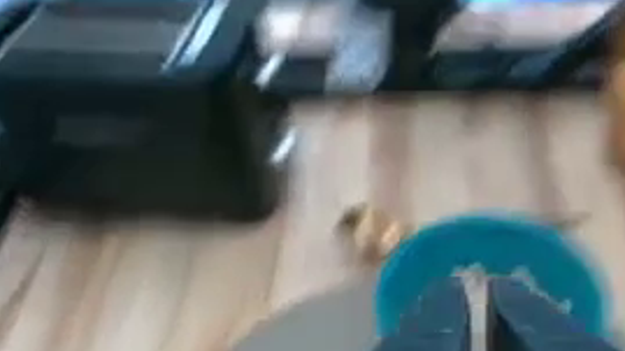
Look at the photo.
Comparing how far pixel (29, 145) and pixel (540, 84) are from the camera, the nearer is pixel (29, 145).
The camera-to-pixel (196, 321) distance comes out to 23.5 in.
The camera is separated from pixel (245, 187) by 25.3 in.
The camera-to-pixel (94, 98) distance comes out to 23.7 in.
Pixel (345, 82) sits 30.8 in from the camera.
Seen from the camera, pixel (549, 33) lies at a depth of 32.8 in.
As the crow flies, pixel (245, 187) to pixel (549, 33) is 16.3 in.
